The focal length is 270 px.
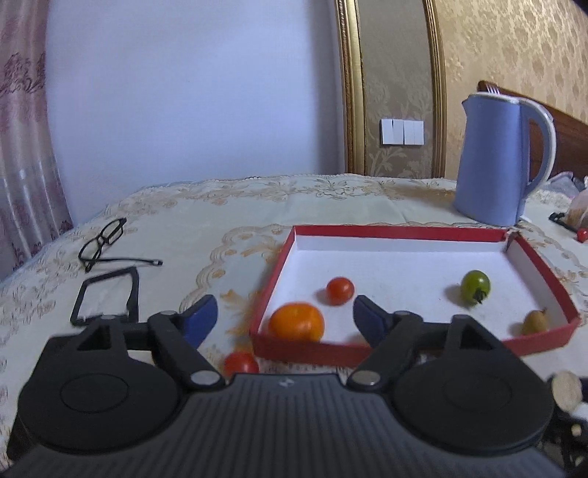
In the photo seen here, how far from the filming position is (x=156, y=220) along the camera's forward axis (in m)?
0.513

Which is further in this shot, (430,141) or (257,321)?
(430,141)

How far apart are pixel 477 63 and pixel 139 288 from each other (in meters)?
1.391

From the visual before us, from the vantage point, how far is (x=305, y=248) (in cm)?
36.2

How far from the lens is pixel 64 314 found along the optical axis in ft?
0.822

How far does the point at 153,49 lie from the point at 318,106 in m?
0.676

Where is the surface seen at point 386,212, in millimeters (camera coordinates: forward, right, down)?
(468, 179, -36)

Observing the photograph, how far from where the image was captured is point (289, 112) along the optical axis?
36.40 inches

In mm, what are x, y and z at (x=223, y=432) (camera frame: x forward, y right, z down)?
(43, -13, 40)

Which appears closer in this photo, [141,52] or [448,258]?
[448,258]

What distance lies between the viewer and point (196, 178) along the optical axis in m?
0.995

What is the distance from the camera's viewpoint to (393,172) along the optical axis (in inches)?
37.18

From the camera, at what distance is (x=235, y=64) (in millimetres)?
834

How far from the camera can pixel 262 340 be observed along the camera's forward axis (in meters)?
0.197

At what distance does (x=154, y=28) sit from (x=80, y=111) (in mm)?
459

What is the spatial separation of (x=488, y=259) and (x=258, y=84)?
35.05 inches

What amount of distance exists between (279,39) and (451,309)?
3.202ft

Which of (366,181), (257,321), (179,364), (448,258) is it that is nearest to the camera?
(179,364)

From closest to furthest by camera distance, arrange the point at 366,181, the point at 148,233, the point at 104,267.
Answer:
the point at 104,267, the point at 148,233, the point at 366,181

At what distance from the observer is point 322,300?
0.271m

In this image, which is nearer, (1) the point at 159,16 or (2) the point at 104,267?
(2) the point at 104,267

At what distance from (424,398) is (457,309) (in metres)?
0.236

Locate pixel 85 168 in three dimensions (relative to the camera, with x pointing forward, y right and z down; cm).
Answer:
(92.3, -86.8, -27.6)
